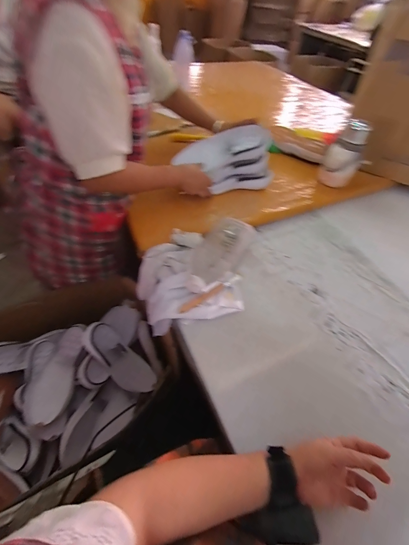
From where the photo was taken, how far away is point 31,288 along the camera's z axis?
1220mm

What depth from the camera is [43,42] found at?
38.1 cm

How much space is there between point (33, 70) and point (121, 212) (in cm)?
30.4

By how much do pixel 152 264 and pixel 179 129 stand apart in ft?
2.33

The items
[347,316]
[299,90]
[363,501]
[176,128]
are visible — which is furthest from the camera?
[299,90]

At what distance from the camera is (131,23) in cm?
52.8

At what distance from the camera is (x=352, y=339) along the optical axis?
1.794 ft

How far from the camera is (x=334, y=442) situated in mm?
348

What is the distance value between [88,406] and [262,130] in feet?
3.23

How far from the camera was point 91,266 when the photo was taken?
2.375 ft

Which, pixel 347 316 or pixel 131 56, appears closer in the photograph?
pixel 131 56

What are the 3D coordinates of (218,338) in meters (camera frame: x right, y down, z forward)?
(0.029, 0.135, 0.500)

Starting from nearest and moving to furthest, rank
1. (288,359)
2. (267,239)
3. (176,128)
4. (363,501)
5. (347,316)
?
(363,501) → (288,359) → (347,316) → (267,239) → (176,128)

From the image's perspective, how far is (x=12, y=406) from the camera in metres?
0.78

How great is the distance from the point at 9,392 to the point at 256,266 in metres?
0.85

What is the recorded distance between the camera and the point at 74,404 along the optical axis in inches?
30.91

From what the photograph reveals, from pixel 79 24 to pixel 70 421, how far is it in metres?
0.92

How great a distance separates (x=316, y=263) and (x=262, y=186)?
290mm

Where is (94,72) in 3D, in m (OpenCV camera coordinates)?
(-0.181, -0.331, 0.406)

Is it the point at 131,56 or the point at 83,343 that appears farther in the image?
the point at 83,343

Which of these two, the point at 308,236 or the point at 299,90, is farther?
the point at 299,90

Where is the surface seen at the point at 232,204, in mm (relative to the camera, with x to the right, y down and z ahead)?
(83, -204, 736)

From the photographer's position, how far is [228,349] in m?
0.49
